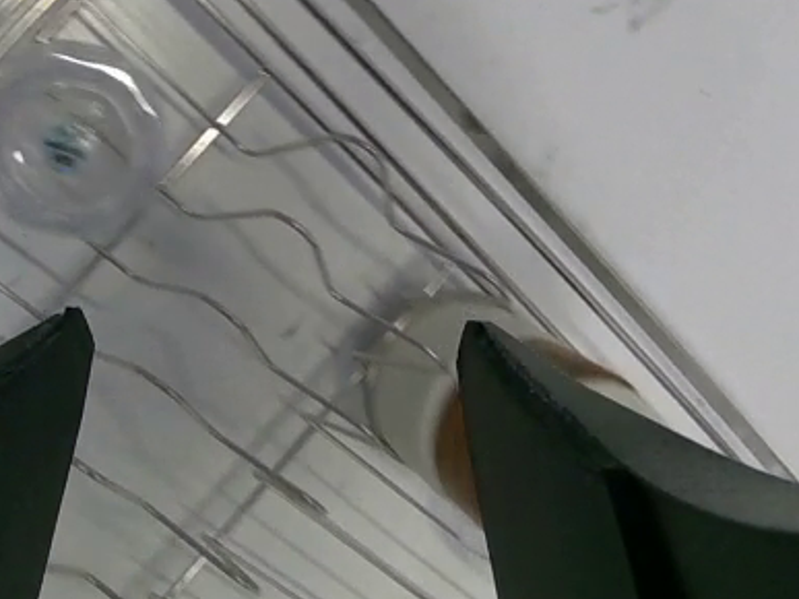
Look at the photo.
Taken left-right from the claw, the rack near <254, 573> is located 16 mm left.
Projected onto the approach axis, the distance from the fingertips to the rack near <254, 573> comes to 30 mm.
